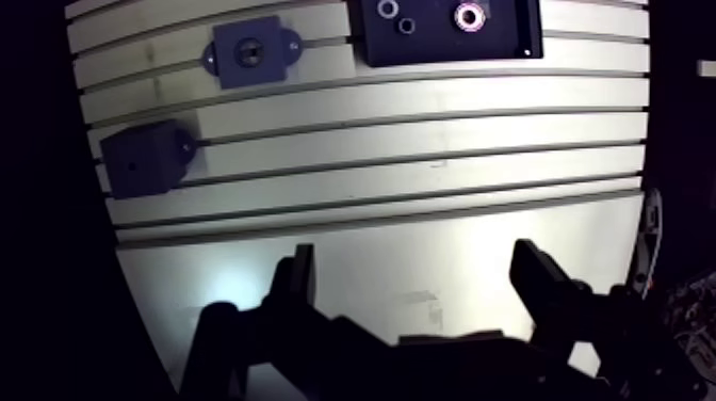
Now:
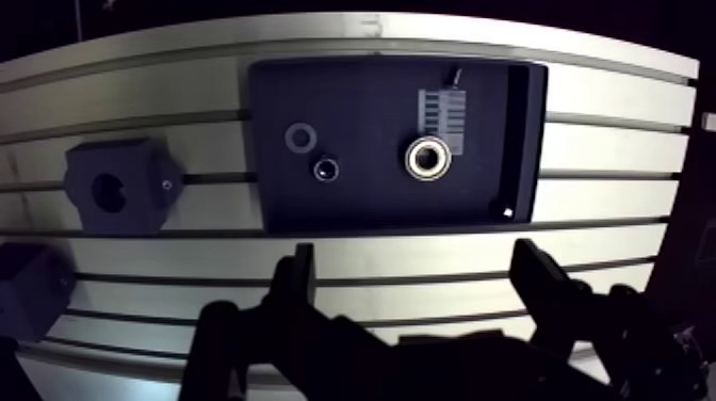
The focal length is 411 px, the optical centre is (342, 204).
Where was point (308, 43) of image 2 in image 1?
out of view
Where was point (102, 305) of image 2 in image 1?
[219, 168]
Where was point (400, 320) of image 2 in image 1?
[465, 152]
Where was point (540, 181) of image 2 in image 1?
[545, 37]
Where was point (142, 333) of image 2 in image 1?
[254, 190]
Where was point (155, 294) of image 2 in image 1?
[271, 147]
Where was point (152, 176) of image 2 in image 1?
[283, 39]
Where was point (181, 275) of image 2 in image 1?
[296, 124]
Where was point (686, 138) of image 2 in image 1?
[647, 13]
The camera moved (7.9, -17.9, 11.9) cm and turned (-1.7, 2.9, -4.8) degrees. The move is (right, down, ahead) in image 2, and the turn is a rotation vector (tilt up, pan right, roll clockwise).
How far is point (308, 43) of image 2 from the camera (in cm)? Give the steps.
In image 1: out of view, so can't triangulate
Estimated depth ≈ 27.9 cm
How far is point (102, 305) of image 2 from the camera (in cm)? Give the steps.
In image 1: (219, 168)
Lens distortion: too large to triangulate
Estimated depth ≈ 36.7 cm
